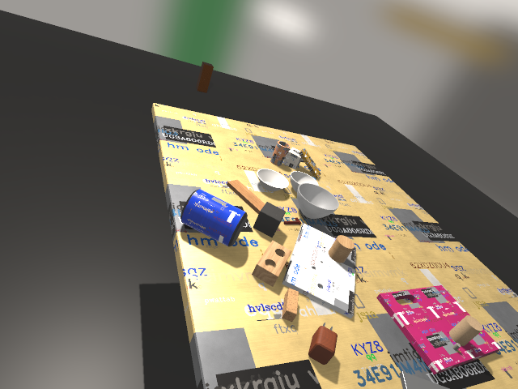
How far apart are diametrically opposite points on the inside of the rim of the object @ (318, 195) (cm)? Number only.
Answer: 10.6
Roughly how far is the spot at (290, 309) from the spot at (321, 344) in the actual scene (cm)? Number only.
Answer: 7.4
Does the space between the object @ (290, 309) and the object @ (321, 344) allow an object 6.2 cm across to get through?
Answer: no
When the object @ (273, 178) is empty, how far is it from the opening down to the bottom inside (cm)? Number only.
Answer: 2.7
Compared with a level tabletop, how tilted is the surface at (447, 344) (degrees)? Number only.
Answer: 0
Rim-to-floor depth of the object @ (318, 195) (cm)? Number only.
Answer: 5.4
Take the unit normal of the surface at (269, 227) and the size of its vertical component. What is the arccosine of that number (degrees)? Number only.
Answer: 90
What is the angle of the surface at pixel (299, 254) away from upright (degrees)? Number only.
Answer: 90
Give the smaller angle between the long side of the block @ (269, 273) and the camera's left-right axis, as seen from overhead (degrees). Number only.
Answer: 67
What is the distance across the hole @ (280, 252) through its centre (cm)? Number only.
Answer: 2.1
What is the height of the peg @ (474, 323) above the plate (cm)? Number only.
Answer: 4.8
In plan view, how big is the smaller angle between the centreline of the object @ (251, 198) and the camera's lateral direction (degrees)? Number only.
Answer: 45
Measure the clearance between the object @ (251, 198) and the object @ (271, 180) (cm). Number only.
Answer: 4.6
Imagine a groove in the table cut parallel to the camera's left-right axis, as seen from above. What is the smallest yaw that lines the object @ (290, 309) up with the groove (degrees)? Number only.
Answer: 80
